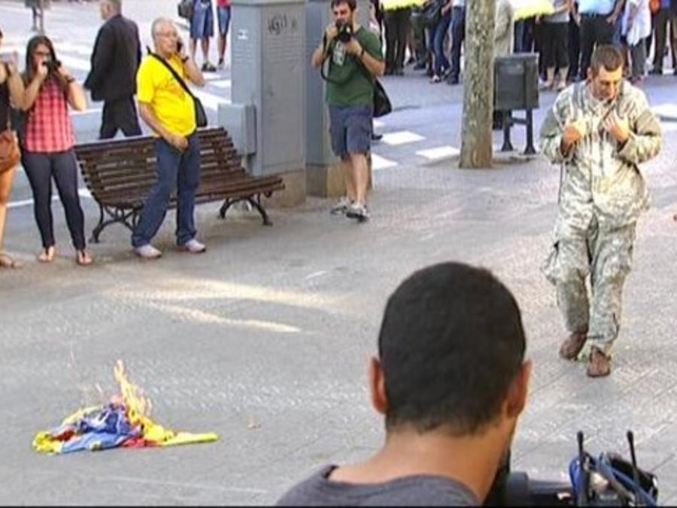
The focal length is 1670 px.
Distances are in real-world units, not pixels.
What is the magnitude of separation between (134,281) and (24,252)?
1.38 meters

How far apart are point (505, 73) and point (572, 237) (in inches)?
367

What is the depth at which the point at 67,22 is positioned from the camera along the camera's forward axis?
34.3 meters

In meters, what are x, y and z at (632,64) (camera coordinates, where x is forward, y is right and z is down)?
(24.68, 4.36, -2.80)

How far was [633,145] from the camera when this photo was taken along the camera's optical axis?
7.99m

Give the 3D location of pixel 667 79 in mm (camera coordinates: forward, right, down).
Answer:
(25466, 5026, -2665)

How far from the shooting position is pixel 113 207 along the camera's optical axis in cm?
1216

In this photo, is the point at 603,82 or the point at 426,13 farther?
the point at 426,13

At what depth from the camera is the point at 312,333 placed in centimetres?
947

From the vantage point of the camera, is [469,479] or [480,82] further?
[480,82]

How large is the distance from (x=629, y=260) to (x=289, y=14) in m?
6.22

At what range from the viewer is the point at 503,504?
8.91 feet

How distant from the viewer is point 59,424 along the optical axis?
7659 millimetres

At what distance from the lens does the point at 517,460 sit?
700 cm

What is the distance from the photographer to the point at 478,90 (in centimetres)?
1608

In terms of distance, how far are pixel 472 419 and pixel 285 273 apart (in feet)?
29.3

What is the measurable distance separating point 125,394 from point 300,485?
18.5 ft

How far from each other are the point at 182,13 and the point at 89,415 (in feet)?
66.0

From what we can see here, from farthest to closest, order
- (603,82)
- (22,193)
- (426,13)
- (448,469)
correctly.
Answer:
(426,13)
(22,193)
(603,82)
(448,469)

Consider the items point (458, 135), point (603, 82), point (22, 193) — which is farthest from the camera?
point (458, 135)

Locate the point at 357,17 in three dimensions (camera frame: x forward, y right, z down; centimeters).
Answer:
(1501, 17, -212)

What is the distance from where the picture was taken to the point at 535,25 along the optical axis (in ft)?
79.6

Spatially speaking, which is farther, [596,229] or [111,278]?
[111,278]
